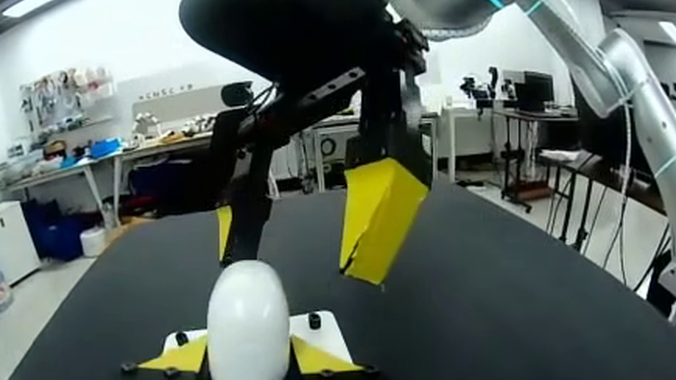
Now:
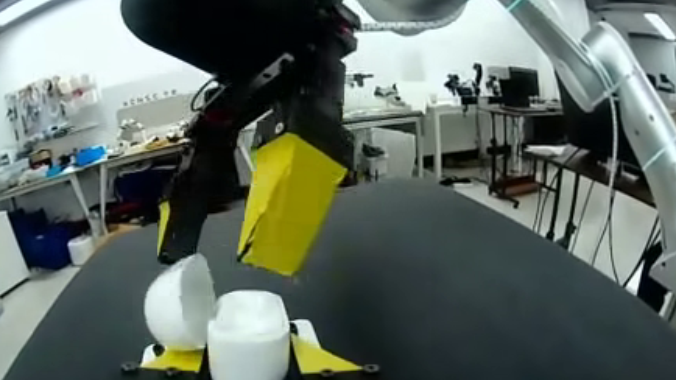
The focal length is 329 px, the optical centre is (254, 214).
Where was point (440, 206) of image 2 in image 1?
[457, 209]
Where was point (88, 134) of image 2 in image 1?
[102, 127]
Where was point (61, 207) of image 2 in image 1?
[74, 199]
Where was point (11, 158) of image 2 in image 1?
[25, 148]
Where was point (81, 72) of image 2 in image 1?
[97, 65]
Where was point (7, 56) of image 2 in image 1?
[22, 48]
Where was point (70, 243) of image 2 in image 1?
[83, 235]
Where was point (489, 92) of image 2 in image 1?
[505, 96]
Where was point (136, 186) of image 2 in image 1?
[150, 179]
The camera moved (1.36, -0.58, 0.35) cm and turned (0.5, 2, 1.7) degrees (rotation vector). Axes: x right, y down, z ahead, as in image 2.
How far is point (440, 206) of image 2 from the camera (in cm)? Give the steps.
In image 1: (457, 209)
Lens distortion: too large to triangulate
Depth by eye ≈ 48.9 cm
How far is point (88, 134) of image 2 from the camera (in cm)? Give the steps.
In image 1: (102, 127)
Lens distortion: too large to triangulate
Depth by eye ≈ 286.2 cm
